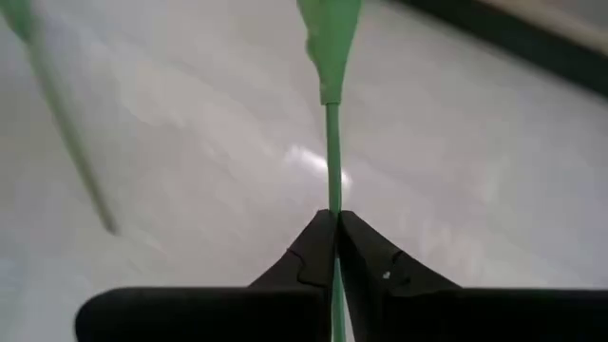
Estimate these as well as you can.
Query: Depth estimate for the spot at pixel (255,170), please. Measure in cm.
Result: Approx. 22.5 centimetres
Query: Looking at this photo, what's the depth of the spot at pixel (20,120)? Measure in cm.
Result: Approx. 25.3 centimetres
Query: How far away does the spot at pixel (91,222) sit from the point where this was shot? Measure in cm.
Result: Approx. 23.2 centimetres
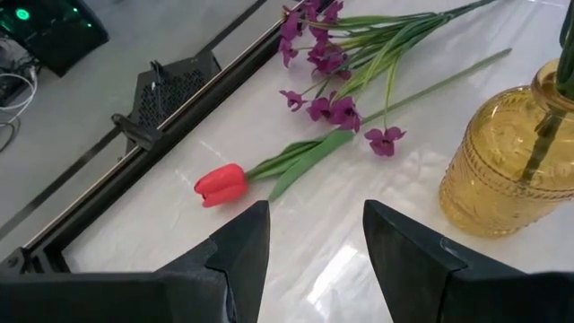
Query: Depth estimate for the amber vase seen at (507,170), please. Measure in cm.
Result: Approx. 14.7 centimetres
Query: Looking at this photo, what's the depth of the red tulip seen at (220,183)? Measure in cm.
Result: Approx. 26.4 centimetres
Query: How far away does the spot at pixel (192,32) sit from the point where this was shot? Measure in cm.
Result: Approx. 194.4 centimetres
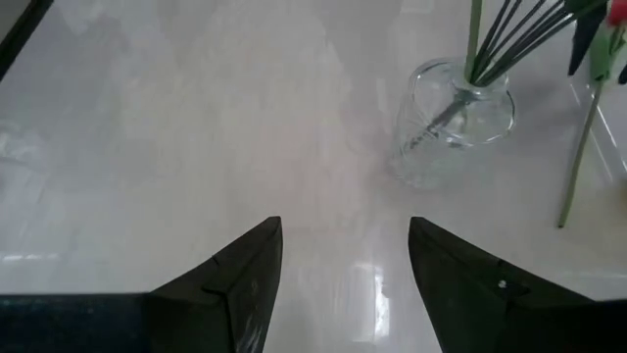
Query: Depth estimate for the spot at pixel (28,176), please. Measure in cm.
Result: Approx. 23.9 centimetres
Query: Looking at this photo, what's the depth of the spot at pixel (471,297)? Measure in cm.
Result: Approx. 6.9 centimetres
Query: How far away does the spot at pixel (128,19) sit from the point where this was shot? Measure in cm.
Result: Approx. 32.2 centimetres
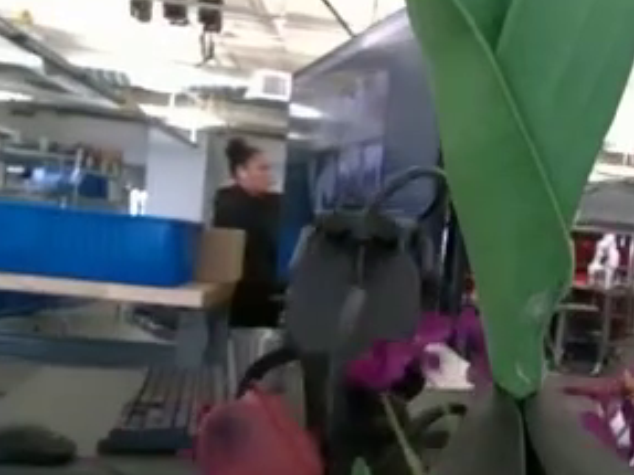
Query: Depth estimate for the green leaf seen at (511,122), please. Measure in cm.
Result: Approx. 10.1 centimetres
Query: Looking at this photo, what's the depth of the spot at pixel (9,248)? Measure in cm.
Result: Approx. 213.0 centimetres
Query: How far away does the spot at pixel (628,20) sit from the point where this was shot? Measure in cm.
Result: Approx. 10.0 centimetres
